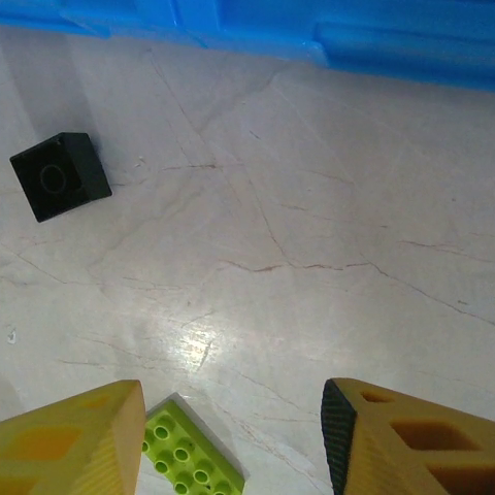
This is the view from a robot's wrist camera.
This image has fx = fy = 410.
Question: Counting pixel rows from the top of the image, which of the green lego @ <191, 459> or the black cube @ <60, 175> has the higher row index?
a) the black cube b) the green lego
Answer: b

Question: If the gripper were lined up over the green lego @ <191, 459> but meant to reach the black cube @ <60, 175>, which way should it shift in the image, left or right?
a) right b) left
Answer: b

Question: Suppose the green lego @ <191, 459> got nudged directly toward the black cube @ <60, 175>. Would it move to the left or right in the image?
a) left b) right
Answer: a

